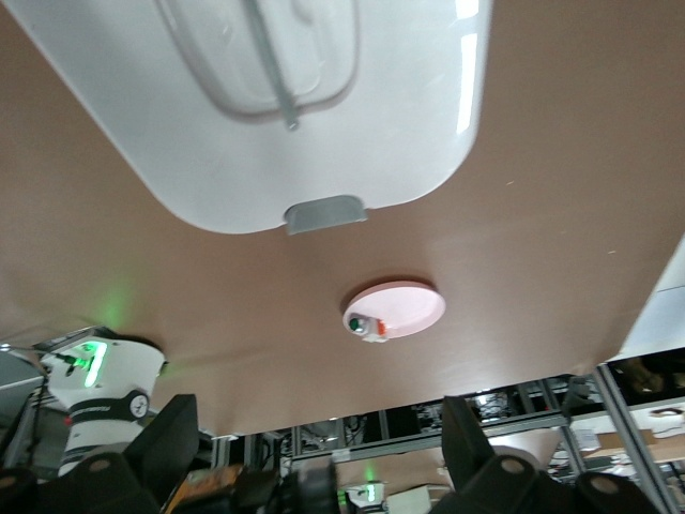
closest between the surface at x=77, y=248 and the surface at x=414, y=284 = The surface at x=77, y=248
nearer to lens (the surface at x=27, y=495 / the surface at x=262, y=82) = The surface at x=27, y=495
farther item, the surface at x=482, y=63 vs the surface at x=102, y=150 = The surface at x=102, y=150
